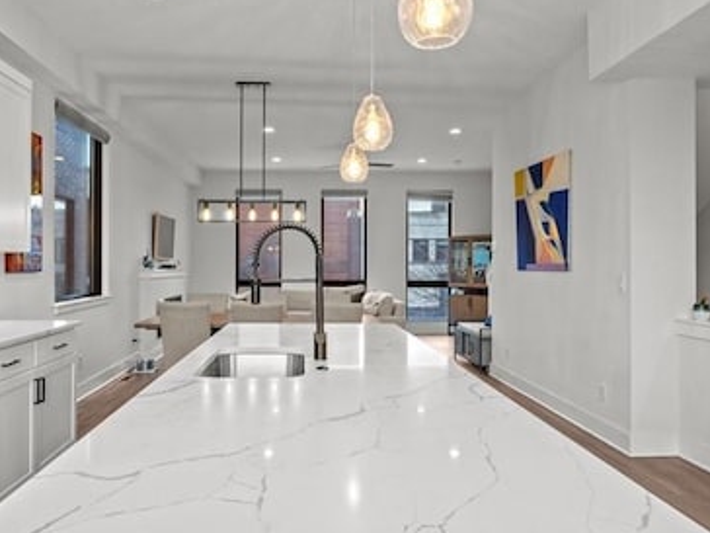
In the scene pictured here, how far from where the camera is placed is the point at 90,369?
5.78 metres

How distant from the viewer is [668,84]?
4167mm

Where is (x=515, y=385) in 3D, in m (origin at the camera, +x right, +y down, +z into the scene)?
(1.47, 1.09, 6.20)

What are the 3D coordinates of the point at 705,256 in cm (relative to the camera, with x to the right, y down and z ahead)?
(290, -8, 572)

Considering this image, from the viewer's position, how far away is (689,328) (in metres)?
4.08

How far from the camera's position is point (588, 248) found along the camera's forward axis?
4710 millimetres

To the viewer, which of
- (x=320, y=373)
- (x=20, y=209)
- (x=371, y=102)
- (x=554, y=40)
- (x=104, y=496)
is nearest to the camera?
(x=104, y=496)

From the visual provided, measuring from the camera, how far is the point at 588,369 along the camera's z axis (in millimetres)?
4763

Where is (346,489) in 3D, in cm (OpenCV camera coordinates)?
(-1, 33, 97)

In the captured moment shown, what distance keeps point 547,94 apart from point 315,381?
424 cm

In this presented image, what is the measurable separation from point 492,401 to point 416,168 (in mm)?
9218

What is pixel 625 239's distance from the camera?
13.8 ft

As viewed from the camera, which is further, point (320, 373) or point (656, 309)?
point (656, 309)

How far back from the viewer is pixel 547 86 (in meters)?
5.35

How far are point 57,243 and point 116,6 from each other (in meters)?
2.37

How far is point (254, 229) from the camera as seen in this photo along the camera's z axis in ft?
35.6

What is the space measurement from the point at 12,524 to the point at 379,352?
1.71m

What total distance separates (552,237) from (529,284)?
2.27 feet

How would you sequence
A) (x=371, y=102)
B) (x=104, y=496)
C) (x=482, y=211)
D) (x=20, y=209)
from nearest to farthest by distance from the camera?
(x=104, y=496), (x=371, y=102), (x=20, y=209), (x=482, y=211)

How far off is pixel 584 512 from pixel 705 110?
4659 mm

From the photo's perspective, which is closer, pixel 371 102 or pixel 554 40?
pixel 371 102

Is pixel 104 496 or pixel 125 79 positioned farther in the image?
pixel 125 79

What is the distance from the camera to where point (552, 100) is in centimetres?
525
